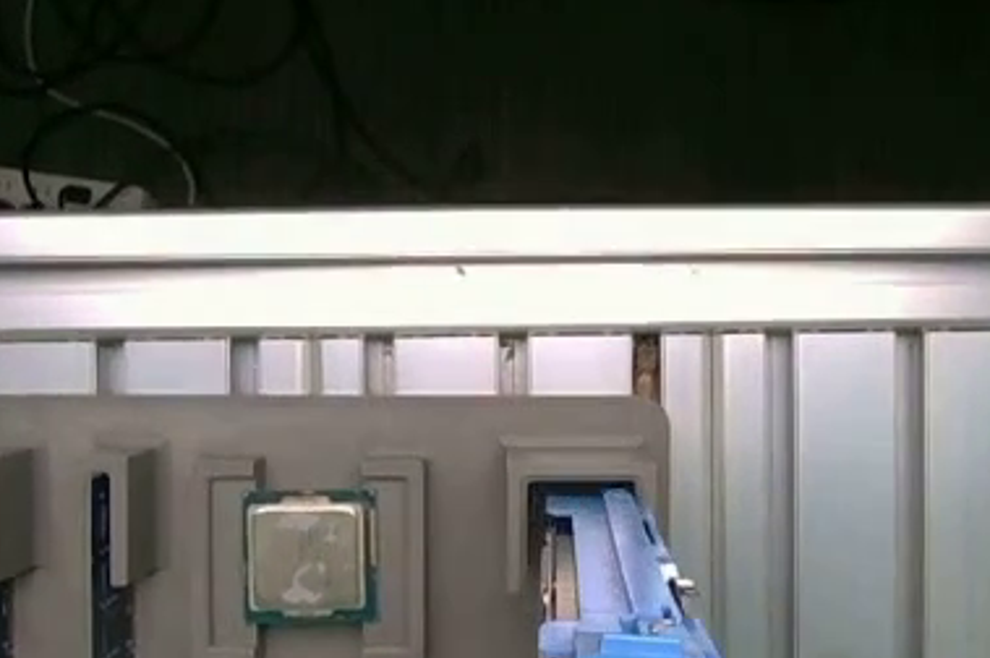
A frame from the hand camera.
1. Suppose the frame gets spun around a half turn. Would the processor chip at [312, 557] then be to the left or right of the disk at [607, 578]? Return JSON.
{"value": "right"}
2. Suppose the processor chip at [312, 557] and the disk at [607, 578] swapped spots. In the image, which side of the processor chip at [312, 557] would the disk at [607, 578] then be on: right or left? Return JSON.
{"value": "left"}
